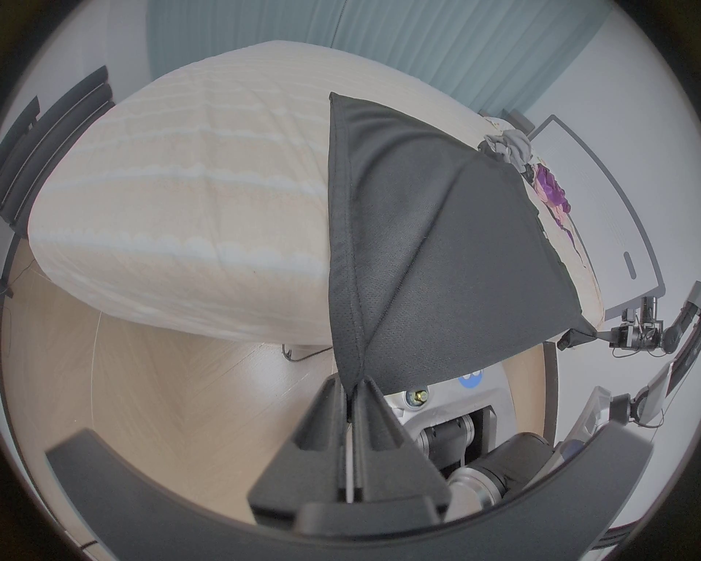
### Please report the distance between the lens and the spot at pixel column 309, row 301.
(1) 9.8 cm
(2) 16.1 cm
2

### Please report the distance between the lens and the spot at pixel column 425, row 163.
(1) 6.4 cm
(2) 11.9 cm
(3) 3.4 cm
(4) 22.2 cm
4

### Please report the distance between the lens and the spot at pixel column 387, row 237.
(1) 10.8 cm
(2) 16.0 cm
(3) 23.7 cm
2

### Please report the distance between the lens and the spot at pixel column 303, row 251.
(1) 10.3 cm
(2) 14.6 cm
2

### Please report the distance between the lens and the spot at pixel column 472, row 137.
(1) 45.7 cm
(2) 25.2 cm
1

### Please report the distance between the lens and the spot at pixel column 395, row 207.
(1) 17.6 cm
(2) 10.0 cm
1

### Kindly provide the distance between the spot at pixel column 309, row 301 and the spot at pixel column 472, row 137.
(1) 146.6 cm
(2) 300.7 cm
(3) 71.5 cm
3

